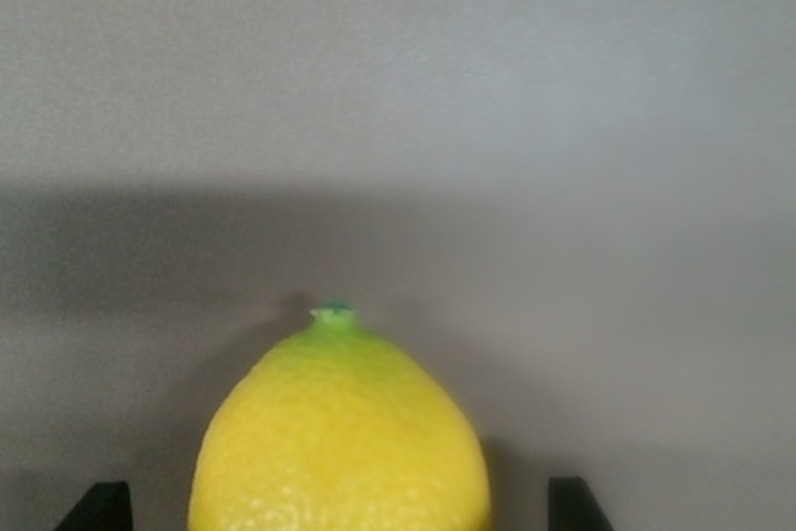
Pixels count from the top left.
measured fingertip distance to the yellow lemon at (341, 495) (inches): 2.0
